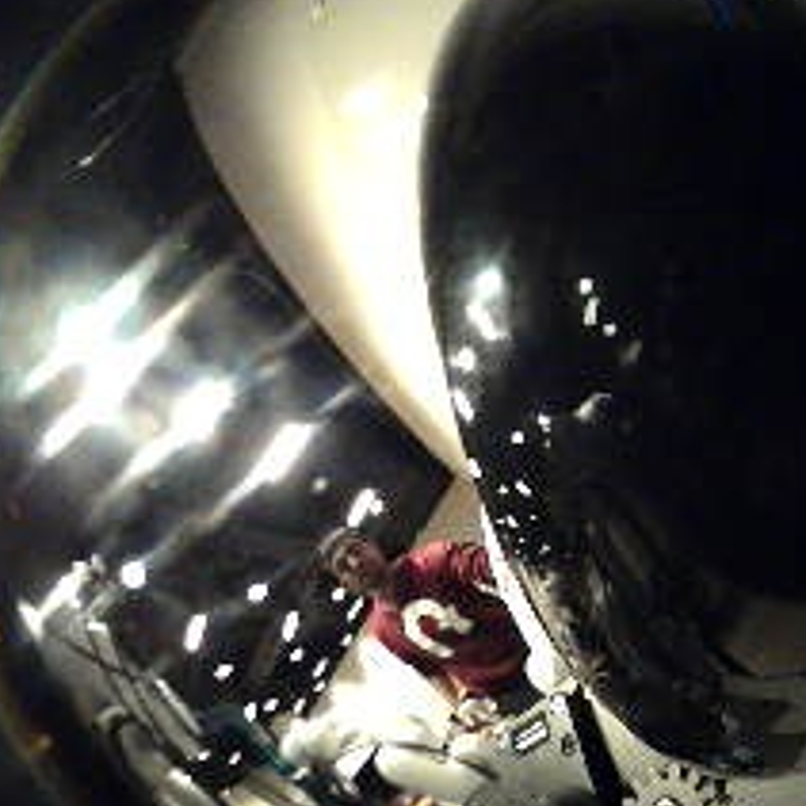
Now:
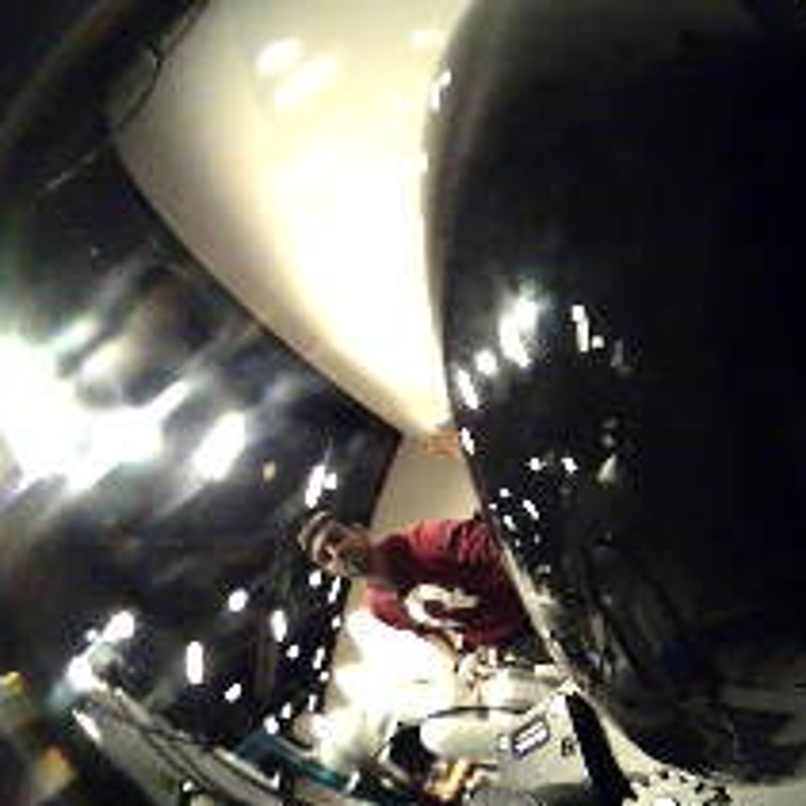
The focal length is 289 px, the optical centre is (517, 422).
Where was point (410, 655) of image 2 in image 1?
[413, 691]
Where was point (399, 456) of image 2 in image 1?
[446, 498]
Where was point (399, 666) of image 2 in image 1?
[397, 698]
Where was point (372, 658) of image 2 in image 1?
[373, 684]
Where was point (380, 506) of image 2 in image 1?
[418, 541]
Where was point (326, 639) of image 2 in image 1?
[331, 652]
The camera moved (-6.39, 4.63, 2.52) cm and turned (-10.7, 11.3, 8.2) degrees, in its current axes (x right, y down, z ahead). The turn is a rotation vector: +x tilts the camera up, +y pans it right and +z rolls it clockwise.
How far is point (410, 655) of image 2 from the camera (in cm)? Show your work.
In image 1: (413, 691)
Lens distortion: too large to triangulate
Estimated depth ≈ 418.8 cm
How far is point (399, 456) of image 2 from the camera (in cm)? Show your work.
In image 1: (446, 498)
Lens distortion: small
With the camera's turn undone = (446, 498) rotated by (10.7, -11.3, -8.2) degrees = (394, 459)
Disparity in x = 394 - 399 = -5 px, too small to triangulate
Estimated depth ≈ 546.0 cm
